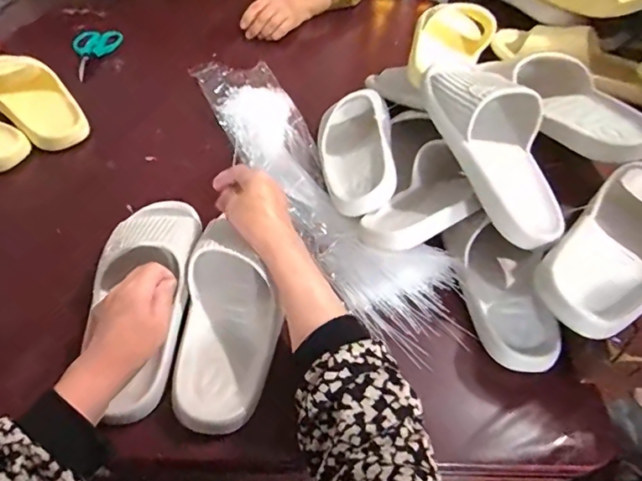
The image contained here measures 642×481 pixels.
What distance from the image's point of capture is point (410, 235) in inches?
20.85

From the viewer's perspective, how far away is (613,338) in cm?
46.3

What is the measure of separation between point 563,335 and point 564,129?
245 millimetres

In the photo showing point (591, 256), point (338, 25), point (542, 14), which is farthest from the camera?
point (338, 25)

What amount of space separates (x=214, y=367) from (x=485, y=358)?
0.292 meters

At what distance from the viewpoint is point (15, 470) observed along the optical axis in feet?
1.158

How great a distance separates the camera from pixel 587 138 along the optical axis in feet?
1.882

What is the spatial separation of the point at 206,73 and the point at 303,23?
0.294 meters

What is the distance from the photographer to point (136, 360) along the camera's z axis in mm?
434

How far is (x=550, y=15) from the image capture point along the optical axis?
0.764 metres

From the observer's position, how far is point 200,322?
0.493m

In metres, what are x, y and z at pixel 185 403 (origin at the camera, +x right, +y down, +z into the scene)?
(-0.125, 0.150, 0.433)

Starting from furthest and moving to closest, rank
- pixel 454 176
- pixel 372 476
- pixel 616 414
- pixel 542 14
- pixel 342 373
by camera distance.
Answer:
pixel 616 414, pixel 542 14, pixel 454 176, pixel 342 373, pixel 372 476

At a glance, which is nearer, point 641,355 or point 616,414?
point 641,355

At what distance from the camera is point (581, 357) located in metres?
0.504

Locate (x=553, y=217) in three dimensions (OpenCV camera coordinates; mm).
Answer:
(249, -25, 527)

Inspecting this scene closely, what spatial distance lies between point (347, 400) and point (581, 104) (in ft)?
1.634

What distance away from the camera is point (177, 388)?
1.446 feet

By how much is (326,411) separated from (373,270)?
8.50 inches

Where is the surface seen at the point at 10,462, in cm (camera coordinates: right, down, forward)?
(-23.7, 17.0, 35.3)

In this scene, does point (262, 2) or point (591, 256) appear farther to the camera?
point (262, 2)

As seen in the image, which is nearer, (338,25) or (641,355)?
(641,355)

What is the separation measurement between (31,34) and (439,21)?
2.601 feet
